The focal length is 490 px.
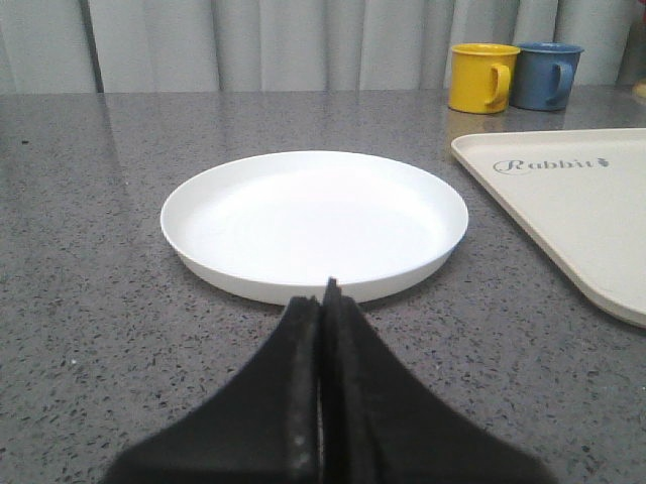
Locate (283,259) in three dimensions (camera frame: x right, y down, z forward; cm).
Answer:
(-2.3, 2.3, 27.8)

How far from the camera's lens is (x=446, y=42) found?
2.251 feet

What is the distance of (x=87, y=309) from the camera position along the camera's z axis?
0.241m

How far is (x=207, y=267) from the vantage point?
239 mm

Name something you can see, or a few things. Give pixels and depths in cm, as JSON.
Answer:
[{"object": "plate", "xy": [314, 222], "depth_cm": 32.1}]

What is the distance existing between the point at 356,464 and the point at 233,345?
159 mm

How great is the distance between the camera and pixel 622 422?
181 millimetres

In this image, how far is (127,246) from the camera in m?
0.295

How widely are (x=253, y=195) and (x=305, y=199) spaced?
0.037 meters

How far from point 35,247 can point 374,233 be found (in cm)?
20.2

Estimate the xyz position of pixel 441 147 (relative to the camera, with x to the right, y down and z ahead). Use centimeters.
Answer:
(11.0, -6.7, 46.3)

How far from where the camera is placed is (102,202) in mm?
352

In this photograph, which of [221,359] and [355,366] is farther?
[221,359]

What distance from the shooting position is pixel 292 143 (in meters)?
0.477

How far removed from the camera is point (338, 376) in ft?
0.280

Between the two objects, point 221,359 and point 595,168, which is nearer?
point 221,359

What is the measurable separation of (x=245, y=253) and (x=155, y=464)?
233mm

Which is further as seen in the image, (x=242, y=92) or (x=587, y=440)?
(x=242, y=92)
